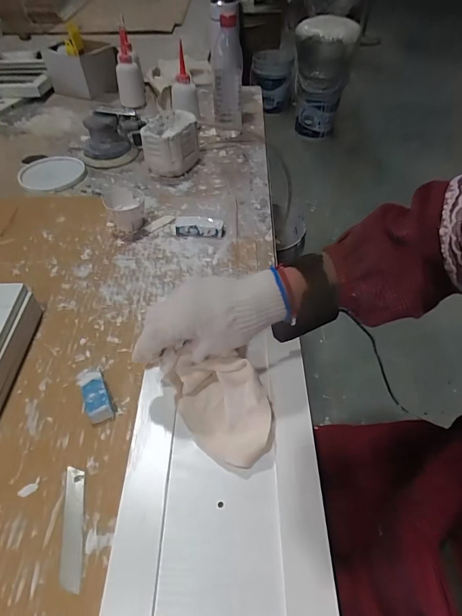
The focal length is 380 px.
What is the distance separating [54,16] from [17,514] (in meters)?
1.911

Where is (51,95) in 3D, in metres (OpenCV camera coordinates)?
(-0.487, -0.576, 1.036)

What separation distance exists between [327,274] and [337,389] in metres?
1.047

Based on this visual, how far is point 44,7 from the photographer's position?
1506 millimetres

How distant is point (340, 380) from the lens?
1.324 meters

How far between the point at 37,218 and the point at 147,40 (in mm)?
1347

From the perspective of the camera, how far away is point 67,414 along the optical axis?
40.4cm

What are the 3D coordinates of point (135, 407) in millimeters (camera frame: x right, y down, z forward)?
(-102, 106, 407)

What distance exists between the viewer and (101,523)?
336 millimetres

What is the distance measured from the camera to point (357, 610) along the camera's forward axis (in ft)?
1.255

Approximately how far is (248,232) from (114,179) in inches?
11.89

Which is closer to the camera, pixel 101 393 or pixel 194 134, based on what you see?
pixel 101 393

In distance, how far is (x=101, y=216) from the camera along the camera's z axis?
652 mm

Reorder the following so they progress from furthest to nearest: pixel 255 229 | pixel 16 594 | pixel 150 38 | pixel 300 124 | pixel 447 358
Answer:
pixel 300 124 > pixel 150 38 > pixel 447 358 > pixel 255 229 > pixel 16 594

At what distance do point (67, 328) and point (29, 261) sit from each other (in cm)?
16.6

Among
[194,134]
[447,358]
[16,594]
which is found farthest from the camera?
[447,358]

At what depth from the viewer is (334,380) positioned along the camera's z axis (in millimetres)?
1325

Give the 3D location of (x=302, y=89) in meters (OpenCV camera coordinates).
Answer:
(0.452, -1.389, 2.432)

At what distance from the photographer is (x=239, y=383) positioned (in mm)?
365

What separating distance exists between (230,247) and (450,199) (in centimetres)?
33.5

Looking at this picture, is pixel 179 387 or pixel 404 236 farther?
pixel 179 387

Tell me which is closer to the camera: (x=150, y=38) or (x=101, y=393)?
(x=101, y=393)

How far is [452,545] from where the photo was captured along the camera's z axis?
290mm
